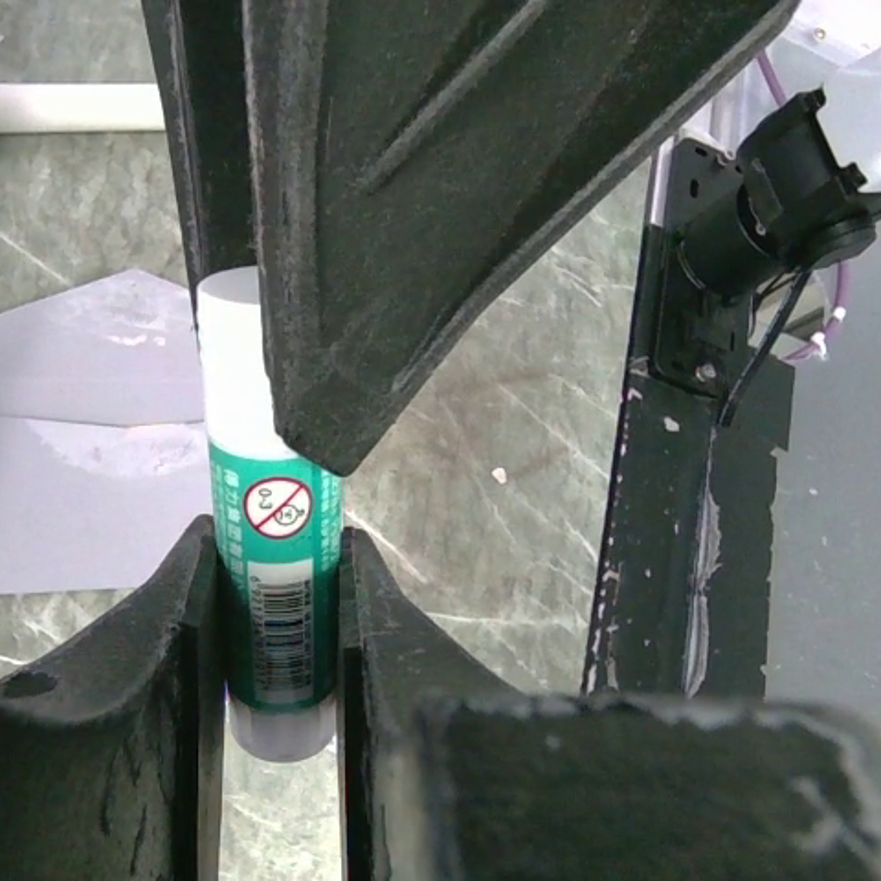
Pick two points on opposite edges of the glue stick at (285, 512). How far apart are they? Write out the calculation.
Actual size ≈ 1.9 cm
Edges: (215, 518), (341, 508)
Size in pixels = √((341 - 215)² + (518 - 508)²) = 126 px
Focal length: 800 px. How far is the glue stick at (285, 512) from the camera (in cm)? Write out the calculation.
Depth = focal length · actual size / size in pixels = 800 · 1.9 / 126 = 12.1 cm
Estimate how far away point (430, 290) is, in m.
0.096
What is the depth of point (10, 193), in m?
0.441
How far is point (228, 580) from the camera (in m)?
0.119
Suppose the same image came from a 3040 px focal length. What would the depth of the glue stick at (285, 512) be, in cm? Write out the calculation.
Depth = focal length · actual size / size in pixels = 3040 · 1.9 / 126 = 45.8 cm
